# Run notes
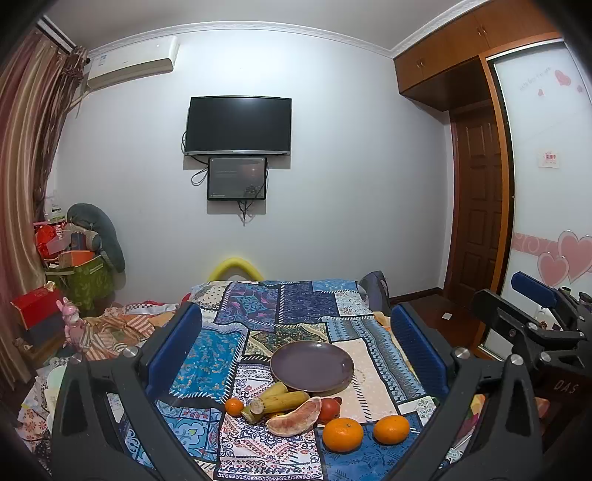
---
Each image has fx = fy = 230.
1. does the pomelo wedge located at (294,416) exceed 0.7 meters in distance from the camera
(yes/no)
No.
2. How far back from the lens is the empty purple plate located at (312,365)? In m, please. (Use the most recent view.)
0.48 meters.
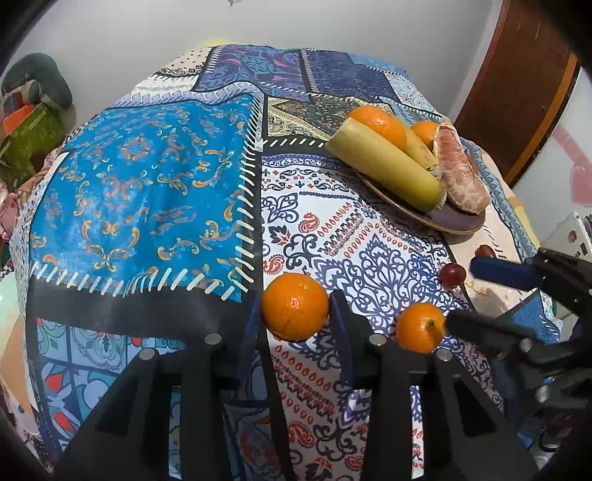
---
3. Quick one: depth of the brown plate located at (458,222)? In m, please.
0.19 meters.
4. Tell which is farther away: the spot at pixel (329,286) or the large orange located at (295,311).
The spot at pixel (329,286).
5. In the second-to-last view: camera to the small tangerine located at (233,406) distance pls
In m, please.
0.32 meters.
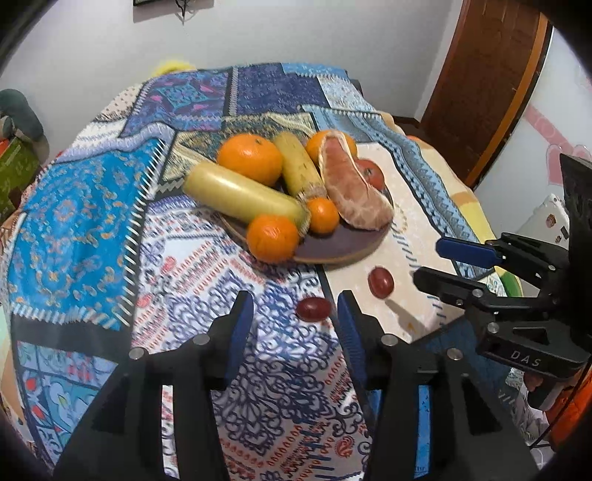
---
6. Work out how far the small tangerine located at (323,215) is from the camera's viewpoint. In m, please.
0.20 meters.
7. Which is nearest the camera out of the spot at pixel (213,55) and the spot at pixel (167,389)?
The spot at pixel (167,389).
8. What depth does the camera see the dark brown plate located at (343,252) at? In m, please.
0.19 meters.
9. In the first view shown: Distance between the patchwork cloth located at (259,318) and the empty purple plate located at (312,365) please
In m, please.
0.27 meters.
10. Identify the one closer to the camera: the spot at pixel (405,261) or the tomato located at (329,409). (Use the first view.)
The tomato located at (329,409).
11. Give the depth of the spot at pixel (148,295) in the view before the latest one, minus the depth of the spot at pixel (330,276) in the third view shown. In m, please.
-0.08 meters.
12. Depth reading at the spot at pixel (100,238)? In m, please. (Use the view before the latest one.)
0.12 meters.
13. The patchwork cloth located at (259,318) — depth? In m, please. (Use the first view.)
0.70 meters.
